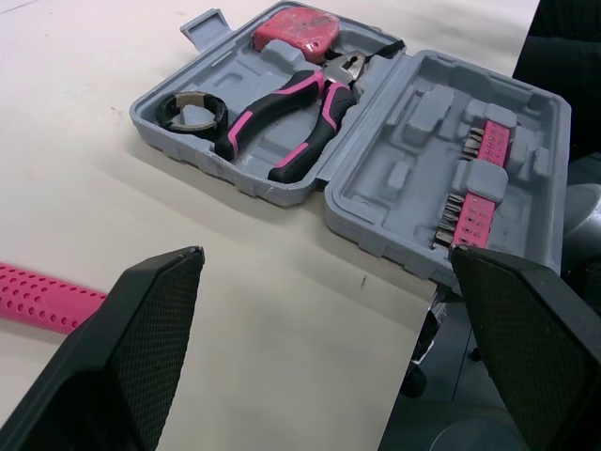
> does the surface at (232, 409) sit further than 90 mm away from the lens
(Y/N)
Y
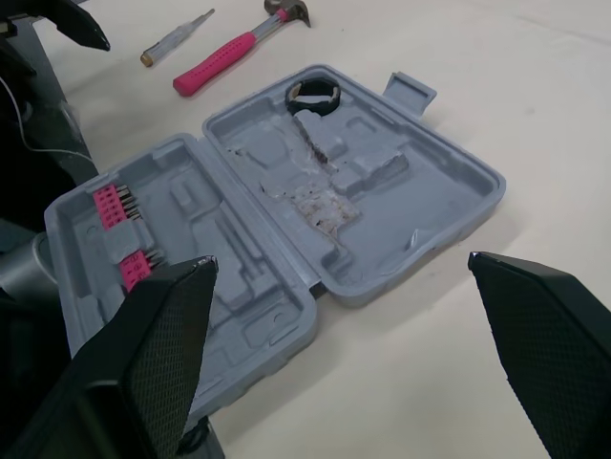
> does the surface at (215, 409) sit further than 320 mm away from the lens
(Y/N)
N
